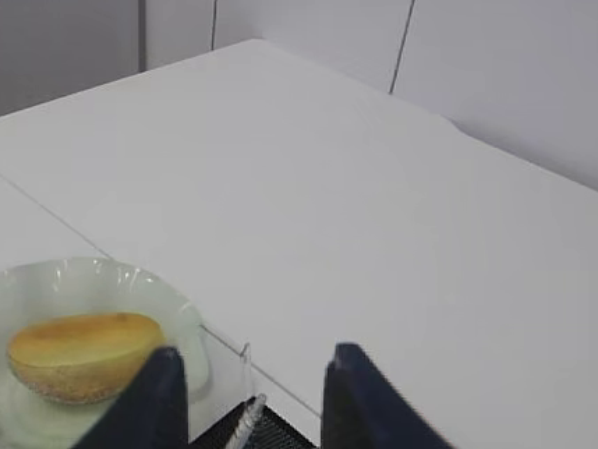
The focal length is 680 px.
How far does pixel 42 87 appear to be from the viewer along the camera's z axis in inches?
54.28

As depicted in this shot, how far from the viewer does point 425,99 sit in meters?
1.094

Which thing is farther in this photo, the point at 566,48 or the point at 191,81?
the point at 191,81

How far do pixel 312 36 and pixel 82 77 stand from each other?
0.538 metres

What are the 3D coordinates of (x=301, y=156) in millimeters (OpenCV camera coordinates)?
(4, -92, 932)

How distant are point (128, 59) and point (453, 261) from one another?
3.149 feet

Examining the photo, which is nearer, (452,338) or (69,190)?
(452,338)

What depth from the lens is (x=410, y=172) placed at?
94.1cm

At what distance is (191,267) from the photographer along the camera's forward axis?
2.343ft

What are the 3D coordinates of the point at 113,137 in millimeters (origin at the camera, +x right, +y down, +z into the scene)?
(-249, -117, 905)

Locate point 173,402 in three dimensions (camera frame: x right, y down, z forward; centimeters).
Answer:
(-1.8, 2.6, 9.8)

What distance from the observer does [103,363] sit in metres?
0.523

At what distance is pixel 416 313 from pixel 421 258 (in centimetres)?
9.4

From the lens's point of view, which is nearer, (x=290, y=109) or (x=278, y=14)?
(x=290, y=109)

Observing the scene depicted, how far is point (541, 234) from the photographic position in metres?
0.857

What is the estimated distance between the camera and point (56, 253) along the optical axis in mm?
700

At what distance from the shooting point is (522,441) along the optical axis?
59.3cm

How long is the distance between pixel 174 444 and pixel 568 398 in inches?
24.22

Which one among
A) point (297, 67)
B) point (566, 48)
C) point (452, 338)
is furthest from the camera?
point (297, 67)

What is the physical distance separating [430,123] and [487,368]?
0.506 metres

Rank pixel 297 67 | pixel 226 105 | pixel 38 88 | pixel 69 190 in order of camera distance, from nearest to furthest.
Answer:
pixel 69 190
pixel 226 105
pixel 297 67
pixel 38 88

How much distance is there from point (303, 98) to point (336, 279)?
1.437 ft

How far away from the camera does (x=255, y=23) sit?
125.1cm
